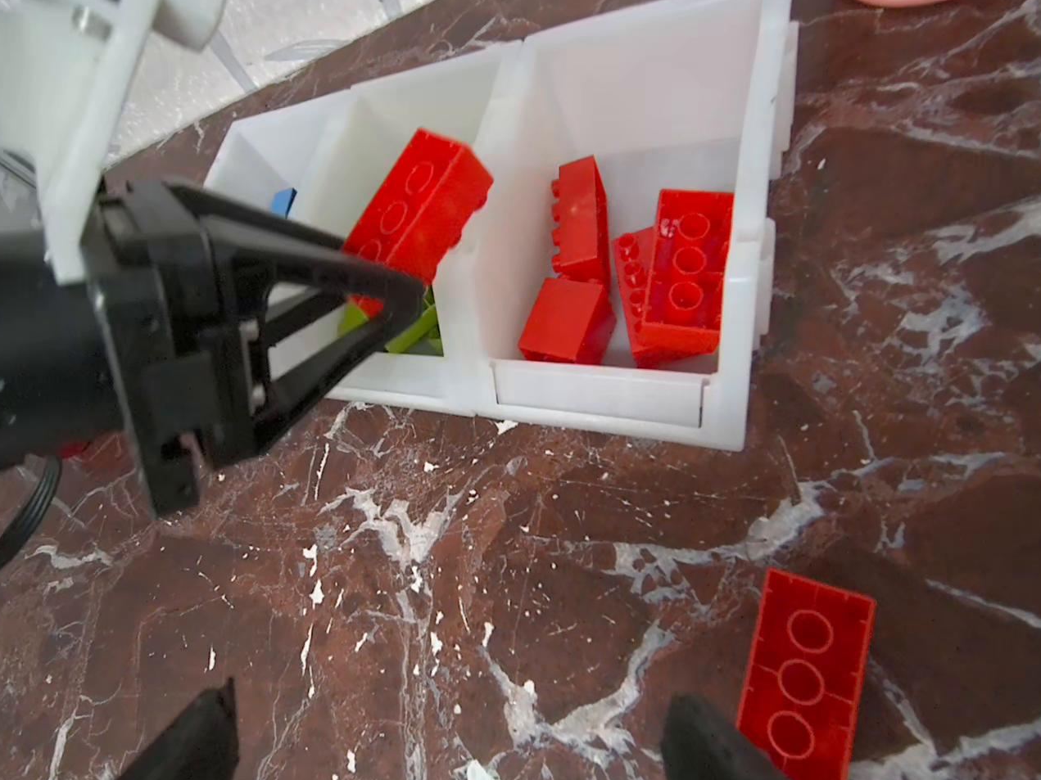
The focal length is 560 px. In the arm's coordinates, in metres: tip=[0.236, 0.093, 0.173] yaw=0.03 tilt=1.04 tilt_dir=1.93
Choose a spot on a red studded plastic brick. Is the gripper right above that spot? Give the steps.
Red studded plastic brick: at (432, 193)
Going straight down, the gripper lands at: (634, 713)
Error right in the image ≈ -0.017 m
Error up in the image ≈ 0.153 m
Image right, in the arm's axes = (cos(yaw), sin(yaw)) = (cos(0.03), sin(0.03)) = (1.000, 0.030)
Image up, in the arm's axes = (-sin(yaw), cos(yaw)) = (-0.030, 1.000)
Move = error right × image right + error up × image up = -0.017 × (1.000, 0.030) + 0.153 × (-0.030, 1.000) = (-0.022, 0.152) m
Goal = tip + move = (0.236, 0.093) + (-0.022, 0.152) = (0.214, 0.245) m
Distance to move = √((-0.022)² + 0.152²) = 0.154 m
Lined up (within 0.02 m)? 0.154 ≥ 0.02, so no
